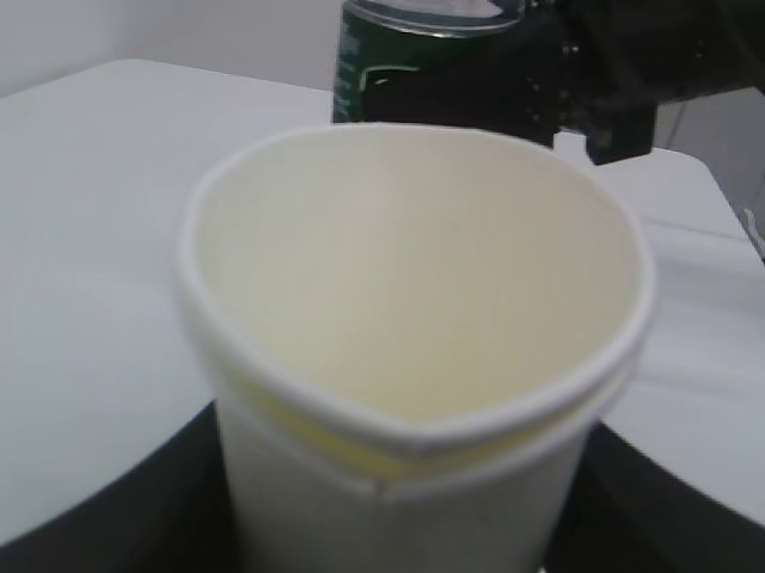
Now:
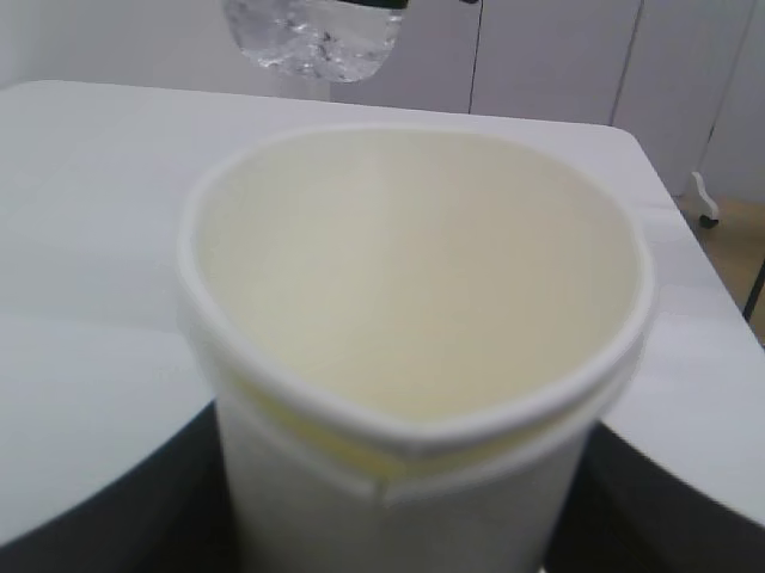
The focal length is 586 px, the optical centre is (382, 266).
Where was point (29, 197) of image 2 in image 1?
[124, 168]
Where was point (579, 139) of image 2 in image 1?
[648, 161]
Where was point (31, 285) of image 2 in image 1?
[130, 249]
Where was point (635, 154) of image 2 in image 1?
[705, 182]
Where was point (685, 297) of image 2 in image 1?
[755, 326]
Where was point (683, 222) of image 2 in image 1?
[752, 250]
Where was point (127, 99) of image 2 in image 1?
[210, 85]
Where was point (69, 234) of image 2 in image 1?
[163, 206]
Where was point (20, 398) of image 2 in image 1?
[125, 349]
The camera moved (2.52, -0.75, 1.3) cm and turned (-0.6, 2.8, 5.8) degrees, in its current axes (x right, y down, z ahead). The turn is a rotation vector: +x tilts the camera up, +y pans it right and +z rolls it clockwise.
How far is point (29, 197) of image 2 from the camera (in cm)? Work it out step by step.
Match in image 1: (124, 168)
Lens distortion: small
With the camera's turn undone = (124, 168) rotated by (0.6, -2.8, -5.8) degrees = (79, 188)
Parallax in x = 79 - 29 = 50 px
Pixels from centre = 79 - 382 = -303 px
Depth = (focal length * move right - pixels from centre * move ahead) / parallax = (586 * 2.52 - (-303) * 1.3) / 50 = (1476.72 - (-393.9)) / 50 = 1870.62 / 50 = 37.4 cm
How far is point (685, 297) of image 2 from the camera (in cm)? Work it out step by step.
Match in image 1: (755, 326)
Lens distortion: small
With the camera's turn undone = (755, 326) rotated by (0.6, -2.8, -5.8) degrees = (719, 283)
Parallax in x = 719 - 685 = 34 px
Pixels from centre = 719 - 382 = 337 px
Depth = (focal length * move right - pixels from centre * move ahead) / parallax = (586 * 2.52 - 337 * 1.3) / 34 = (1476.72 - 438.1) / 34 = 1038.62 / 34 = 30.5 cm
